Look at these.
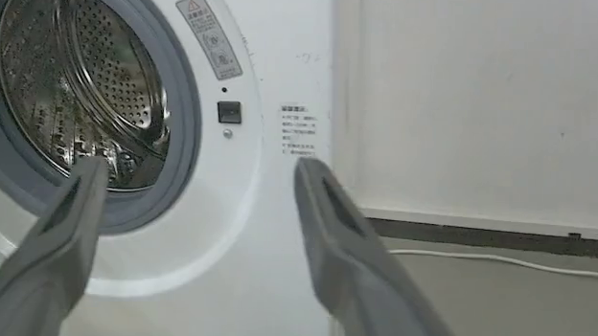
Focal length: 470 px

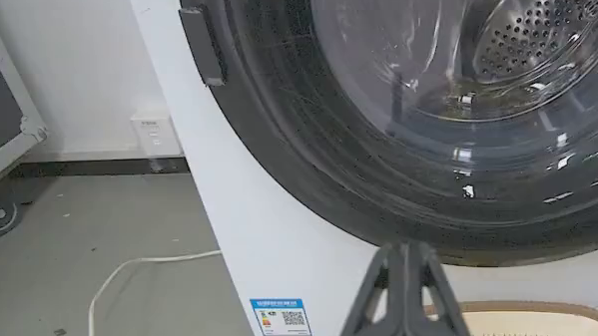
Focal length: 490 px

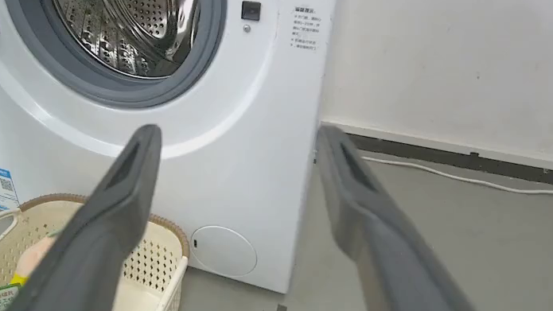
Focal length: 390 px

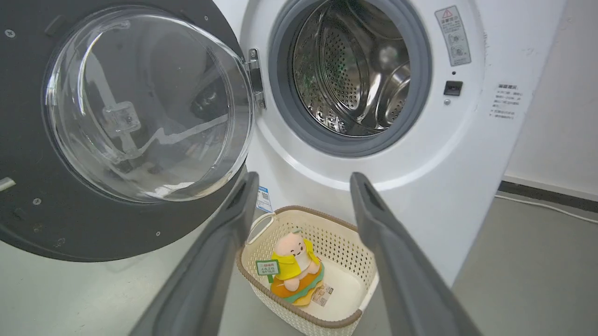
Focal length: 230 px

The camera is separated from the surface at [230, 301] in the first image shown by 52.5 cm.
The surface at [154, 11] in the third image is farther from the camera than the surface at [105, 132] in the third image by 24.9 cm.
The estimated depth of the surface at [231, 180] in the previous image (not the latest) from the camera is 56.7 cm.
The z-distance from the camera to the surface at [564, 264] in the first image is 102.0 cm.
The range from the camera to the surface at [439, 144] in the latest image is 39.3 cm.
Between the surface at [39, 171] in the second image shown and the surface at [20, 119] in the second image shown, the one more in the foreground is the surface at [20, 119] in the second image shown.
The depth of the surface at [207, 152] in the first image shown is 46.7 cm.
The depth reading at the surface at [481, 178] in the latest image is 36.3 cm.
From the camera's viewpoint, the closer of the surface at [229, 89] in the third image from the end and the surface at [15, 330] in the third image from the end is the surface at [229, 89] in the third image from the end.
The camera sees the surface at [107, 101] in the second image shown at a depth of 123.4 cm.
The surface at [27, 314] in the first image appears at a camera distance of 6.9 cm.
